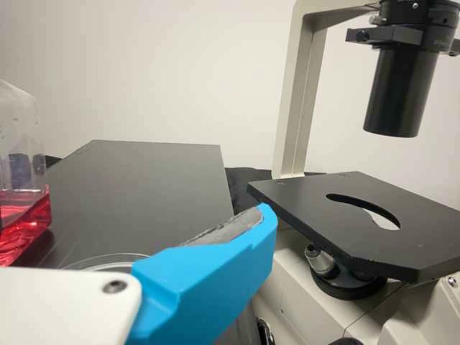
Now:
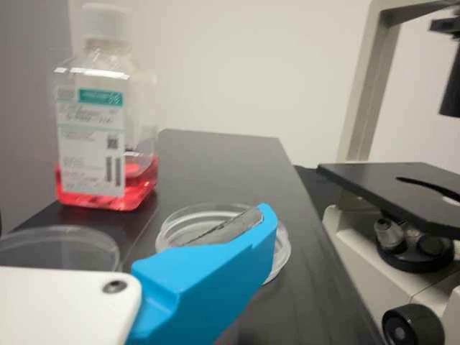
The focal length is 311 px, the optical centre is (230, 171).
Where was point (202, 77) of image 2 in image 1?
[142, 78]
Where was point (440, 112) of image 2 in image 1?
[364, 128]
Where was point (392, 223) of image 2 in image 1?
[321, 251]
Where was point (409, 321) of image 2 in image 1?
out of view
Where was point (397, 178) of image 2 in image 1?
[328, 196]
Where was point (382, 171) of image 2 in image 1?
[314, 187]
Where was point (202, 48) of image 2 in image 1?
[140, 46]
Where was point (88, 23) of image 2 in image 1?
out of view
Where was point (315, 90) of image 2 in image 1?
[262, 90]
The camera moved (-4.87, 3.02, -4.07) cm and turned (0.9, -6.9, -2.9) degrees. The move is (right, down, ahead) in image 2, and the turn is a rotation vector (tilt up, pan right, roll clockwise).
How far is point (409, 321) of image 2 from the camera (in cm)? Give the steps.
Match in image 1: out of view, so can't triangulate
Depth ≈ 28.1 cm
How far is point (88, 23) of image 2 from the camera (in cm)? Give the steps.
Match in image 1: out of view, so can't triangulate
Depth ≈ 25.5 cm
